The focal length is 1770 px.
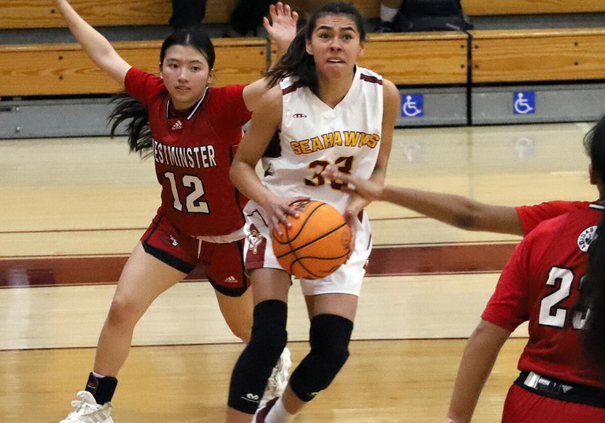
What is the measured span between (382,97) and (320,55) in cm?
43

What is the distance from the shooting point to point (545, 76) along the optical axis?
1939 centimetres

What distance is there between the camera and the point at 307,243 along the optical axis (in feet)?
19.4

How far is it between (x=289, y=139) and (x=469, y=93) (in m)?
12.9

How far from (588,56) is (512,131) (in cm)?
131

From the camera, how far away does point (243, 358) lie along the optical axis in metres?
6.19

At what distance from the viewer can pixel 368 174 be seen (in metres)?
6.81

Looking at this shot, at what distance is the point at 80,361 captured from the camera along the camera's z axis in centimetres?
839

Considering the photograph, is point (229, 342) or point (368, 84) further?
point (229, 342)

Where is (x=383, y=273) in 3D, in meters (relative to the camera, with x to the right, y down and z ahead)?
(0.49, 0.37, 10.66)

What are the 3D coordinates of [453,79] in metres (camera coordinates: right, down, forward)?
(1.64, -1.43, 19.27)

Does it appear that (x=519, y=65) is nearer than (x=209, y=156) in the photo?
No

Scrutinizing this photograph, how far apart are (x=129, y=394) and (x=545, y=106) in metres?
12.4

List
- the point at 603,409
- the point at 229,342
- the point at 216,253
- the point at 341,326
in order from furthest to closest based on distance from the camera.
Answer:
the point at 229,342 → the point at 216,253 → the point at 341,326 → the point at 603,409

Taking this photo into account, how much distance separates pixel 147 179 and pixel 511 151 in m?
3.62

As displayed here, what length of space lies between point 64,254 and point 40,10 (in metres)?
9.17

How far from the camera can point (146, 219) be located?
13.0 meters

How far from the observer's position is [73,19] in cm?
807

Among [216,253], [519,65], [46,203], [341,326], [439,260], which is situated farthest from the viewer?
[519,65]

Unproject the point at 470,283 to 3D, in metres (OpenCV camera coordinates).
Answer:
(0.97, 0.41, 10.26)

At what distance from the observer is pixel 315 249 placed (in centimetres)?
592

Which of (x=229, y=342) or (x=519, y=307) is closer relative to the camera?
(x=519, y=307)

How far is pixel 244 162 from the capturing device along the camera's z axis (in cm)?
664
